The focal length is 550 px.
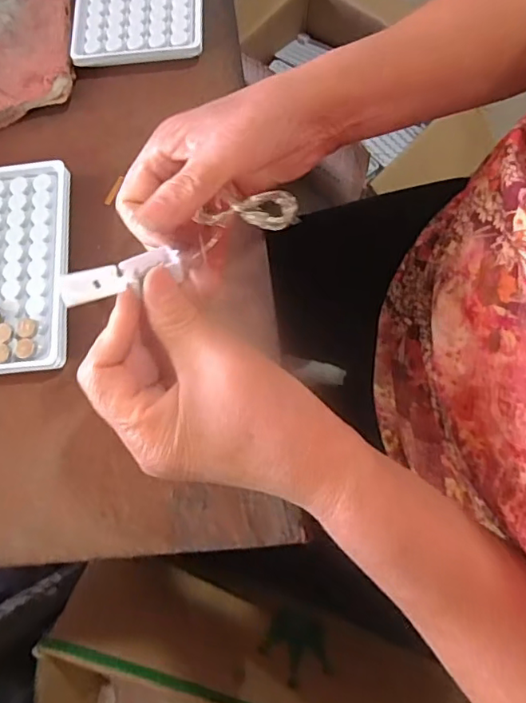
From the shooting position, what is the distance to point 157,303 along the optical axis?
0.771 ft

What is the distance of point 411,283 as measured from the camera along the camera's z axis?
0.45m

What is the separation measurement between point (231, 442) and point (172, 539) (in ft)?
0.35

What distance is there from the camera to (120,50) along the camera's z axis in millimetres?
338

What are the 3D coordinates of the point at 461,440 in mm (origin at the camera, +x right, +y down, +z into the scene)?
(95, 36, 300)

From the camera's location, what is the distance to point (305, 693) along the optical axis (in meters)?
0.55

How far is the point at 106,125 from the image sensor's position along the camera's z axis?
1.125ft

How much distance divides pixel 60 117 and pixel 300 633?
50.7 cm

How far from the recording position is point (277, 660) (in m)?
0.56

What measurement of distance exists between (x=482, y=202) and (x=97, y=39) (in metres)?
0.28

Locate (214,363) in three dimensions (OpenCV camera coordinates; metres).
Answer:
(-0.022, 0.001, 0.234)

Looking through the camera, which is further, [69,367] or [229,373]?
[69,367]

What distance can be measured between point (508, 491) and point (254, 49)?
1.04 meters

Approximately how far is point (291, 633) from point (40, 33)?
1.856 ft

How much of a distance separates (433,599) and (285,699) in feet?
1.08

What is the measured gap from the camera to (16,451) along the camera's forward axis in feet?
1.05

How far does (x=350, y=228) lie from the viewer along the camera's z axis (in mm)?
573

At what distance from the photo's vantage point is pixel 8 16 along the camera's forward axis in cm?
34.9

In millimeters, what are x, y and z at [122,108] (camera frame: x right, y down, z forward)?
(-100, -173, 346)
